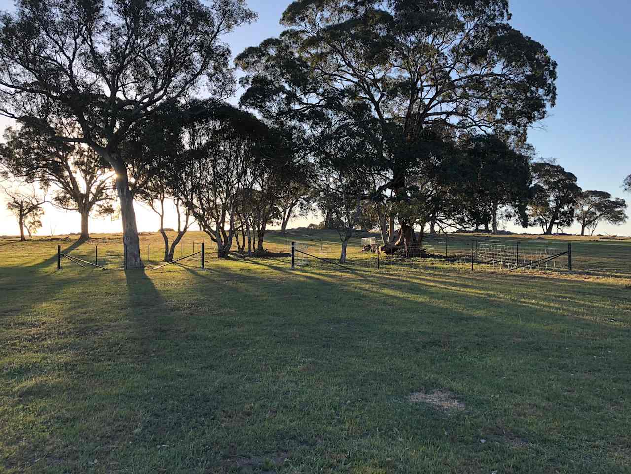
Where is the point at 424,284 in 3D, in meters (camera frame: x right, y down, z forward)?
(4.09, 1.77, 15.69)

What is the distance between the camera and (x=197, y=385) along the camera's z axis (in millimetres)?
5488

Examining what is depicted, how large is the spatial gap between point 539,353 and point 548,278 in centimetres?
1182

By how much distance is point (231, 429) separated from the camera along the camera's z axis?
168 inches

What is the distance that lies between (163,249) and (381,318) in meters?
33.5

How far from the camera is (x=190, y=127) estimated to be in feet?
84.4

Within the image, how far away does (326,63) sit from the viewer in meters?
28.4

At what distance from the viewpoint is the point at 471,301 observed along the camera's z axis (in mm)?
11789

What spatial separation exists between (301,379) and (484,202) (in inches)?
981

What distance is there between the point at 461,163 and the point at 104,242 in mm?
37042

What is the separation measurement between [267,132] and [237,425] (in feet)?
79.9

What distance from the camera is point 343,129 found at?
2458 cm

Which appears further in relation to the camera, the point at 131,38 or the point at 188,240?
the point at 188,240

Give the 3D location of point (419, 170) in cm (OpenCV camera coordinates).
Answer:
(649, -418, 2609)

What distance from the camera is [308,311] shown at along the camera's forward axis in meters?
10.6

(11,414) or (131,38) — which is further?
(131,38)

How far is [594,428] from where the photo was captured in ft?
14.2

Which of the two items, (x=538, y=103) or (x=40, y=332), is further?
(x=538, y=103)

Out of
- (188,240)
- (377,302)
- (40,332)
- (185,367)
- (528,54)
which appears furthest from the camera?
(188,240)

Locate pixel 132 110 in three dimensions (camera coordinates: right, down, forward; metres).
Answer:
(-9.51, -6.57, 21.67)

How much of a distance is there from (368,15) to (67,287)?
22772 mm

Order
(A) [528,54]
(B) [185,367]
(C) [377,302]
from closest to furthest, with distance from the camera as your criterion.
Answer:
(B) [185,367] → (C) [377,302] → (A) [528,54]

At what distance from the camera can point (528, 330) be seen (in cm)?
850
